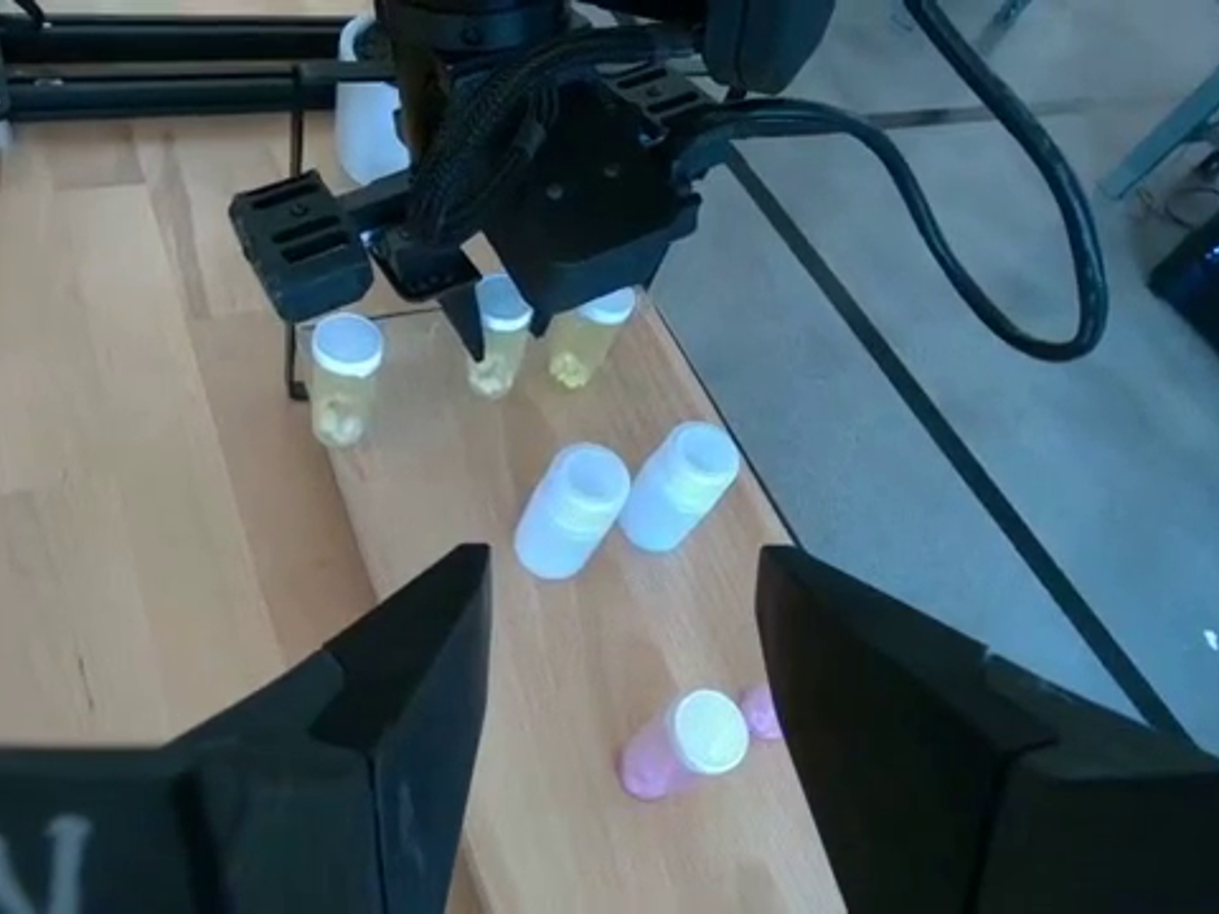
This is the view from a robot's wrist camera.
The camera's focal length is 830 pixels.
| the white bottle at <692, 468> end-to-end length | 64mm. |
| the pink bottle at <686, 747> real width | 23mm. |
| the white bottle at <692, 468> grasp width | 32mm. |
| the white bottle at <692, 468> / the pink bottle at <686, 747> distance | 111mm. |
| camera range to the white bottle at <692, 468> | 332mm. |
